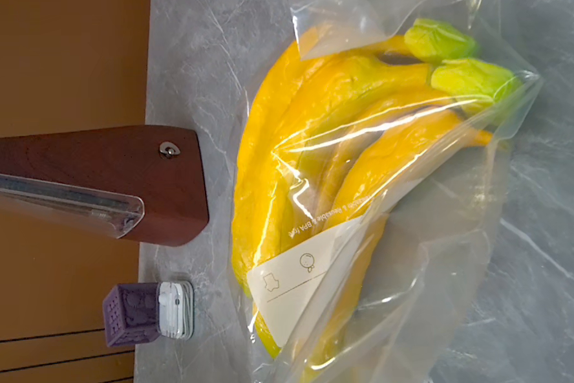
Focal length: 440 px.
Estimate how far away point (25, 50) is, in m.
0.519
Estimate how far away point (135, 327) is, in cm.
50.3
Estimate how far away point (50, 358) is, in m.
0.571
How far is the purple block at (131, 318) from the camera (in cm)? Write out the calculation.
Physical span ≈ 6.7 cm
Edge pixels: (130, 284), (133, 344)
Apparent span = √((133 − 130)² + (344 − 284)²) = 60 px
Distance from the camera = focal length × physical span / apparent span = 440 × 6.7 / 60 = 49.1 cm
